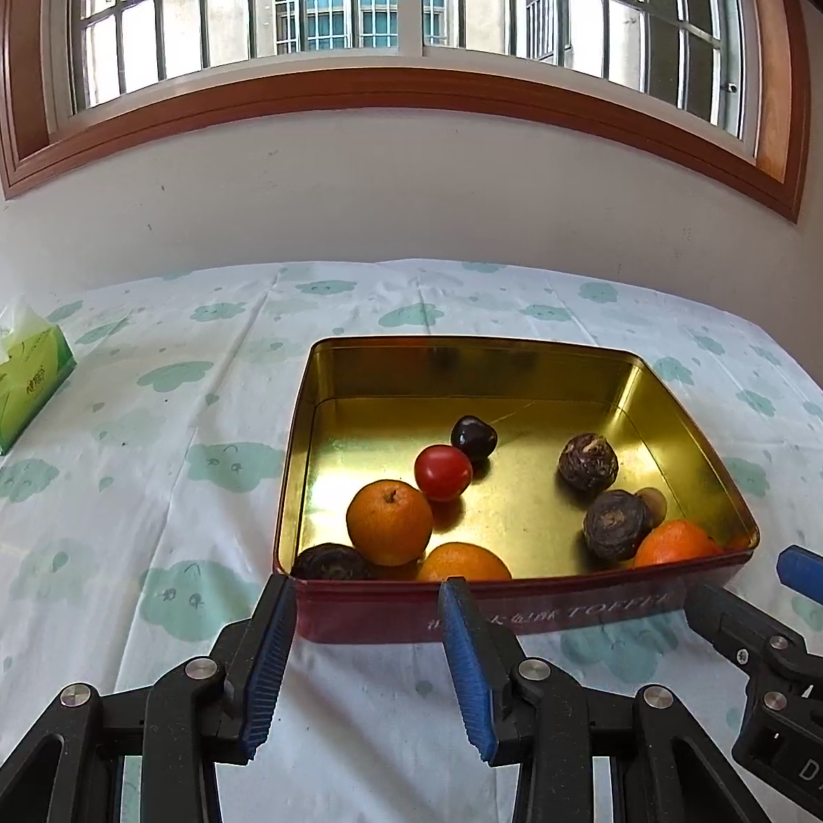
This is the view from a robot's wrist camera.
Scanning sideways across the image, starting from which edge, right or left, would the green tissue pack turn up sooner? left
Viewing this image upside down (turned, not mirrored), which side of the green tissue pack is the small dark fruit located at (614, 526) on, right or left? left
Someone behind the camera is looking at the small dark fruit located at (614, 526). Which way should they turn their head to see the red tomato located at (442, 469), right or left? left
